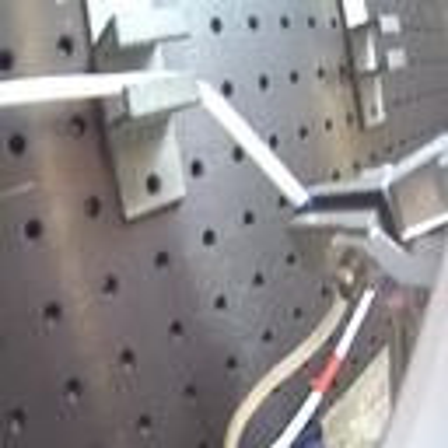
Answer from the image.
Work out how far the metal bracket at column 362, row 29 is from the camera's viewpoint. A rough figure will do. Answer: About 22 cm from the camera.
